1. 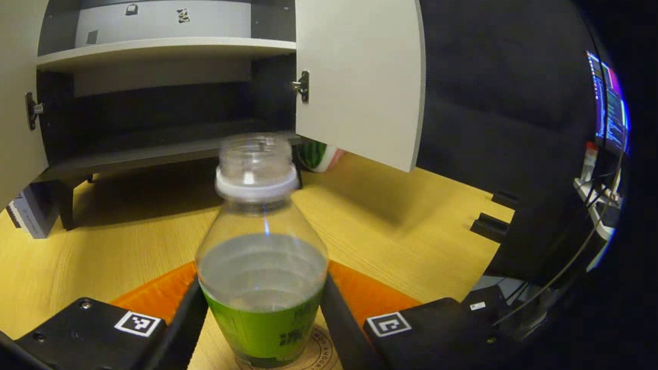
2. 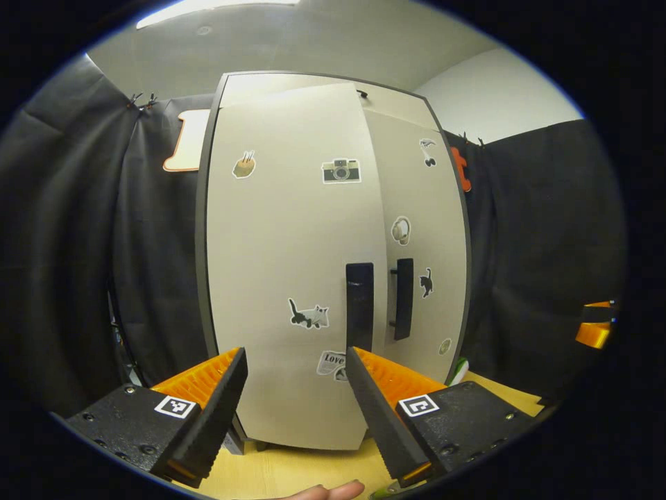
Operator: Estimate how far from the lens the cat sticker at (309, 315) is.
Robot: approx. 25.2 centimeters
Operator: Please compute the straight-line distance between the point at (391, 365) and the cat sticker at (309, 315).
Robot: approx. 15.1 centimeters
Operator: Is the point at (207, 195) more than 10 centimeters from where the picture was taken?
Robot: yes
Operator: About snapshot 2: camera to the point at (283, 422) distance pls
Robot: approx. 24.4 centimeters
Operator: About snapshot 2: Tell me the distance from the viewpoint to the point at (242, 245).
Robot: approx. 26.0 centimeters
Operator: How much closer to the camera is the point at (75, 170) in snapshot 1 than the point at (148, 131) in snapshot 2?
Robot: 25.7 centimeters
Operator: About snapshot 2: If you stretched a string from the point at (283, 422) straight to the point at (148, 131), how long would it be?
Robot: approx. 99.7 centimeters
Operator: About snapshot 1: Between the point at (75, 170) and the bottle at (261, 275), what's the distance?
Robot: approx. 35.2 centimeters
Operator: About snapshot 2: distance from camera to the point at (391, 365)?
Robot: approx. 11.6 centimeters
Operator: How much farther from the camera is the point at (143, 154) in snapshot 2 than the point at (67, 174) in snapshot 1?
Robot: 26.6 centimeters
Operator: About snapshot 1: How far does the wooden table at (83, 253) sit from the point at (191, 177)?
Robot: approx. 32.4 centimeters
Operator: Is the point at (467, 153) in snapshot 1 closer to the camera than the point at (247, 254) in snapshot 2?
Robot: no
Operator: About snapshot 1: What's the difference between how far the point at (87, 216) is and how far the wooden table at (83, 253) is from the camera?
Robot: approx. 6.9 centimeters
